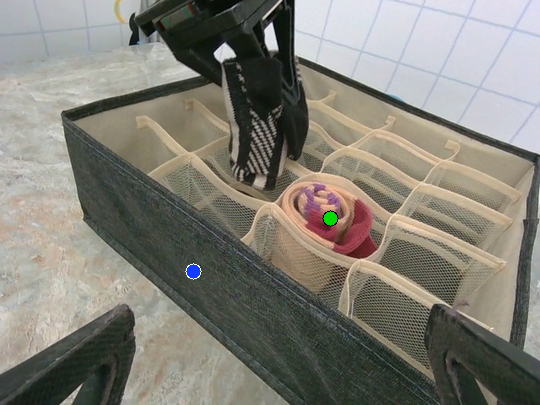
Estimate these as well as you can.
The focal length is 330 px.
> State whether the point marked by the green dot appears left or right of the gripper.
right
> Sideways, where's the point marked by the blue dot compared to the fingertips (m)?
left: 0.056
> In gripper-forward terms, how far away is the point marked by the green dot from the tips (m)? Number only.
0.125
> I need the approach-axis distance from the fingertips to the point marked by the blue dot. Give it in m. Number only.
0.105
